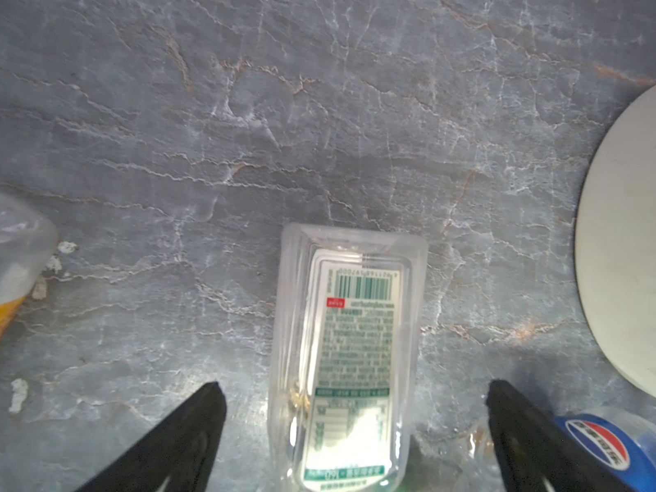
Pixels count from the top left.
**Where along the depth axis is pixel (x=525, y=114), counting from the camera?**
Seen from the camera, pixel (x=525, y=114) lies at a depth of 16.2 cm.

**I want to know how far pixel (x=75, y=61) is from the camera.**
The range from the camera to pixel (x=75, y=61) is 13.8 cm.

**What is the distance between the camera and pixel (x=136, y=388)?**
The camera sees pixel (x=136, y=388) at a depth of 14.8 cm.

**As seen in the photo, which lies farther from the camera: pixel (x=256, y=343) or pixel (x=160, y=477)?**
Out of pixel (x=256, y=343) and pixel (x=160, y=477), the one further from the camera is pixel (x=256, y=343).

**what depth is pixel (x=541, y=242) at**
The scene depth at pixel (x=541, y=242) is 16.8 cm.

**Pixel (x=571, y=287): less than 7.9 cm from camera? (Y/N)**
N.

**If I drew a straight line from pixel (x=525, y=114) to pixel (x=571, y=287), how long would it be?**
The distance separating pixel (x=525, y=114) and pixel (x=571, y=287) is roughly 11.1 cm.

